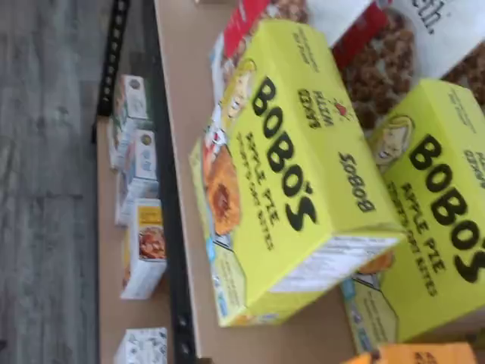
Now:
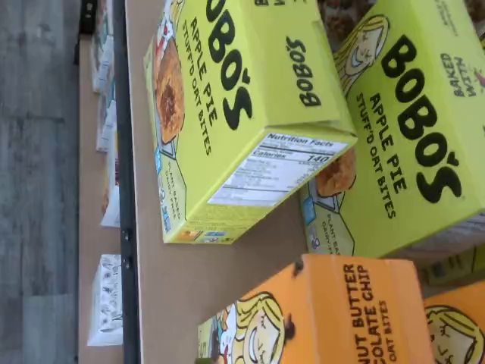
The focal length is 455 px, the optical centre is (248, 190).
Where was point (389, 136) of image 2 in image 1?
[424, 221]
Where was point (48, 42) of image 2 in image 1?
[66, 124]
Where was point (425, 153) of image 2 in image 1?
[459, 238]
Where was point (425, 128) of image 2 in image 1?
[457, 216]
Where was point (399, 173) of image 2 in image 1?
[437, 255]
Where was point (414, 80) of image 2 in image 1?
[442, 173]
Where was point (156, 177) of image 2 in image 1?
[209, 265]
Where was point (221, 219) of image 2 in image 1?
[277, 304]
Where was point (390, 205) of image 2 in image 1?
[431, 284]
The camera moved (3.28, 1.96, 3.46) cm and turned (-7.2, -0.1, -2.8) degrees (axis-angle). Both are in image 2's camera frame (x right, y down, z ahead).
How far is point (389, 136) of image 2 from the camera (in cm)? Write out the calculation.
In image 1: (424, 221)
Lens distortion: small
Corrected for the turn = (424, 221) rotated by (7.2, 0.1, 2.8) degrees = (424, 172)
Parallax in y = 172 − 136 = 36 px
Pixels from centre = 172 − 190 = -18 px
Depth = (focal length × move down − pixels from centre × move ahead) ÷ parallax = (455 × 1.96 − (-18) × 3.46) ÷ 36 = (891.8 − (-62.28)) ÷ 36 = 954.08 ÷ 36 = 26.5 cm
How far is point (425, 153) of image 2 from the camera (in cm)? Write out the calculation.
In image 1: (459, 238)
Lens distortion: small
Corrected for the turn = (459, 238) rotated by (7.2, 0.1, 2.8) degrees = (457, 191)
Parallax in y = 191 − 153 = 38 px
Pixels from centre = 191 − 190 = 1 px
Depth = (focal length × move down − pixels from centre × move ahead) ÷ parallax = (455 × 1.96 − 1 × 3.46) ÷ 38 = (891.8 − 3.46) ÷ 38 = 888.34 ÷ 38 = 23.4 cm
